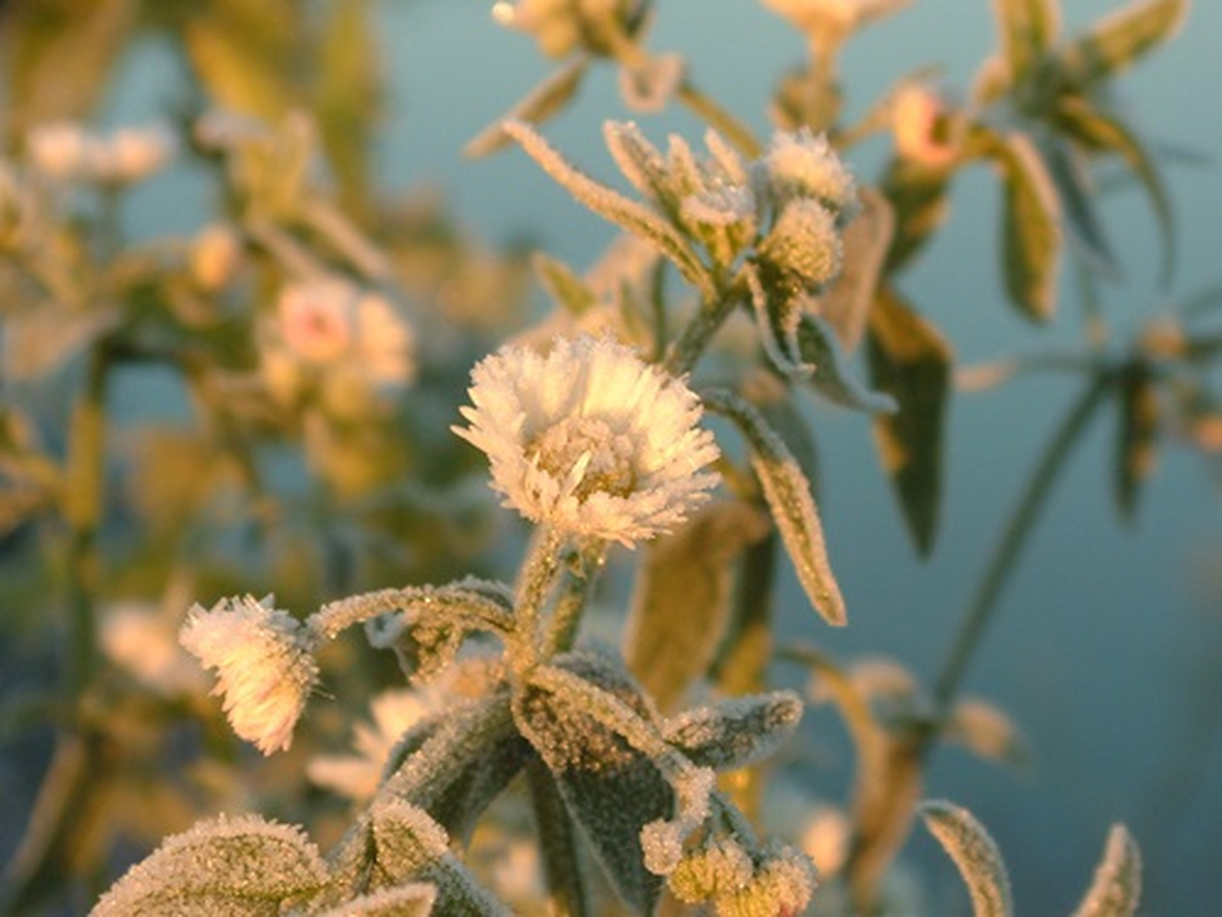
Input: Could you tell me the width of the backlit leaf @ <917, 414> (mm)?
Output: ~5 millimetres
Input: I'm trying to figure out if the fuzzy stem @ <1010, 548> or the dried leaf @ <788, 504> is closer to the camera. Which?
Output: the dried leaf
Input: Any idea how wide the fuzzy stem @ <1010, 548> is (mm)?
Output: ~2 millimetres
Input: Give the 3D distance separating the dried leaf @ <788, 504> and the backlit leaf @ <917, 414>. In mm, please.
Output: ~47 millimetres
